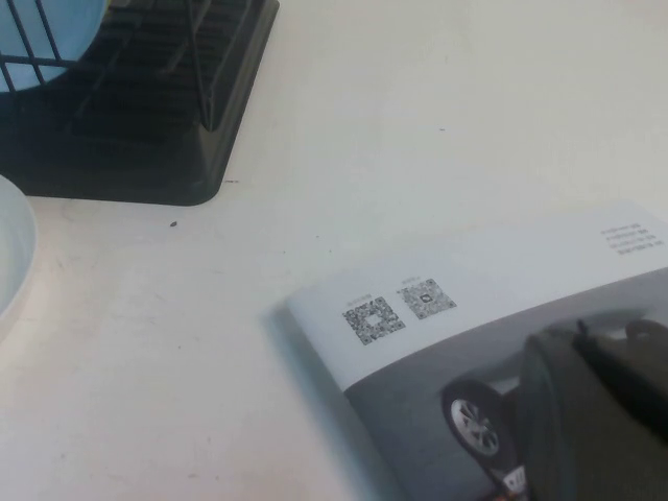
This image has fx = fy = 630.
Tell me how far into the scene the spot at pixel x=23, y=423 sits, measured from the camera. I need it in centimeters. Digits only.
24.4
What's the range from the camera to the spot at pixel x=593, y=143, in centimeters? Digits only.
39.7
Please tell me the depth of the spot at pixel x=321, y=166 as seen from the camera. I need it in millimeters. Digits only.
374
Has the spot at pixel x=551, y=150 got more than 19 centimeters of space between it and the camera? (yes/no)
Yes.
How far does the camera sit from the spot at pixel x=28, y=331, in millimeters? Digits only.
278
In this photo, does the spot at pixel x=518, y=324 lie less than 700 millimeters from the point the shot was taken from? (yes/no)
Yes.
